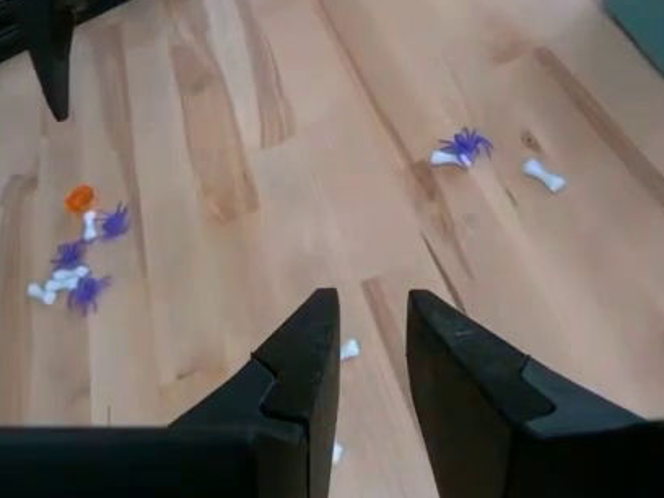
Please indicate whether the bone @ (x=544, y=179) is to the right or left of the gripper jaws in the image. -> Right.
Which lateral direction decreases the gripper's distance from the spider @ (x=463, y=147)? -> Right.
